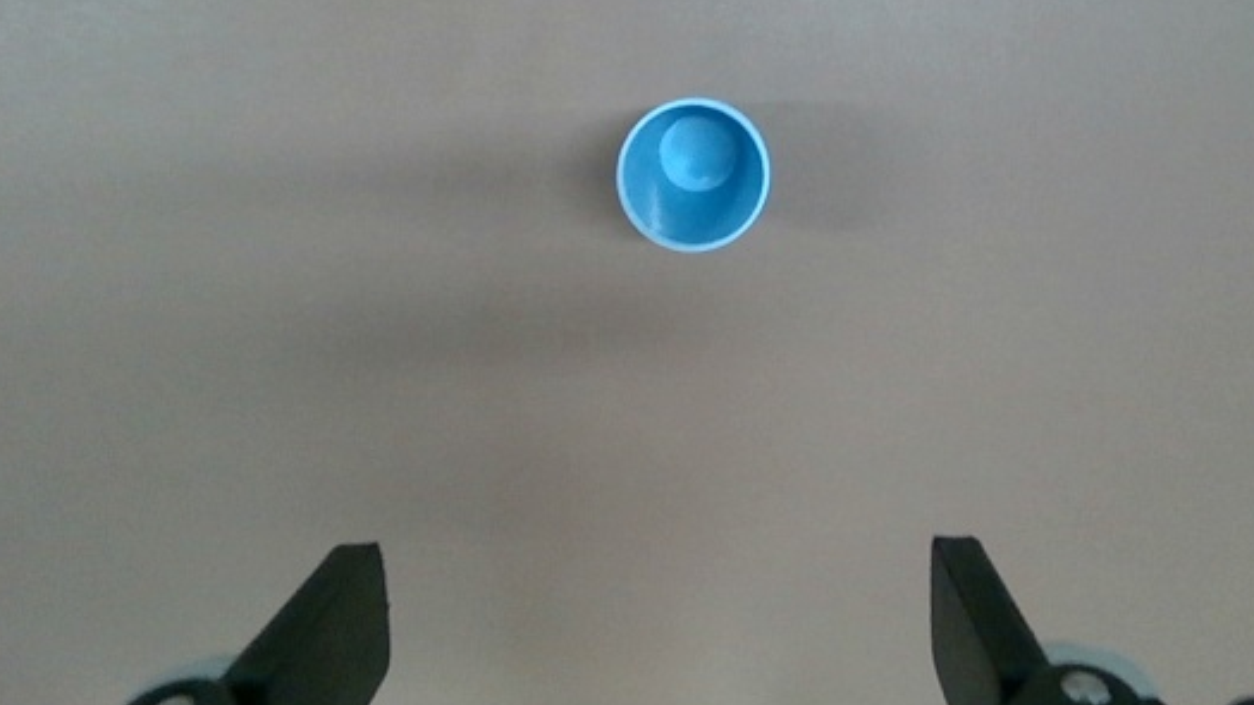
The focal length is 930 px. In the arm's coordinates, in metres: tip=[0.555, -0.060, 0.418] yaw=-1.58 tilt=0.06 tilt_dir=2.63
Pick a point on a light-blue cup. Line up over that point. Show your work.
Light-blue cup: pixel (696, 173)
Spot straight below the gripper: (715, 205)
Offset right in the picture ~ -0.013 m
Offset up in the picture ~ 0.017 m
Picture right, in the arm's axes = (cos(yaw), sin(yaw)) = (cos(-1.58), sin(-1.58)) = (-0.009, -1.000)
Picture up, in the arm's axes = (-sin(yaw), cos(yaw)) = (1.000, -0.009)
Move = offset right * picture right + offset up * picture up = -0.013 * (-0.009, -1.000) + 0.017 * (1.000, -0.009) = (0.017, 0.013) m
New position = tip + move = (0.555, -0.060) + (0.017, 0.013) = (0.572, -0.047) m
Distance to move = sqrt(0.017**2 + 0.013**2) = 0.021 m
Lined up before the move (within 0.02 m)? 0.021 >= 0.02, so no
